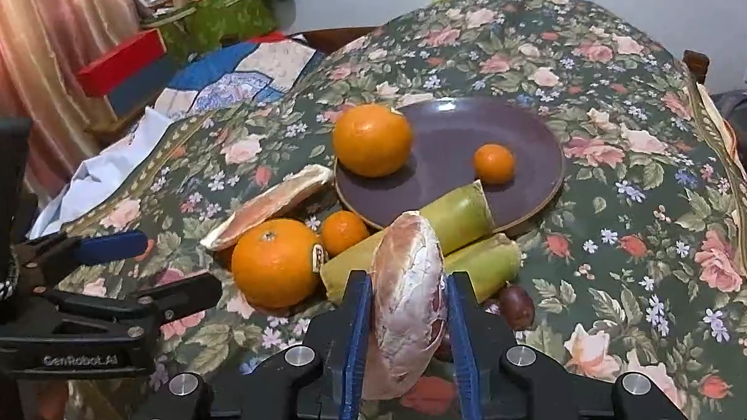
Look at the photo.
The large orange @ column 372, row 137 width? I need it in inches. 2.6 inches.
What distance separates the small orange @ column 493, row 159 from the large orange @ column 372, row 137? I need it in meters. 0.096 meters.
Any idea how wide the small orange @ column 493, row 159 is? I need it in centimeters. 3.3 centimeters.
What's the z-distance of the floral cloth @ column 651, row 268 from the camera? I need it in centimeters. 22.9 centimeters.
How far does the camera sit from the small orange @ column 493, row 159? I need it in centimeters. 29.3 centimeters.
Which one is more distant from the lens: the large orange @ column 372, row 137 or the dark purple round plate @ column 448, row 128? The dark purple round plate.
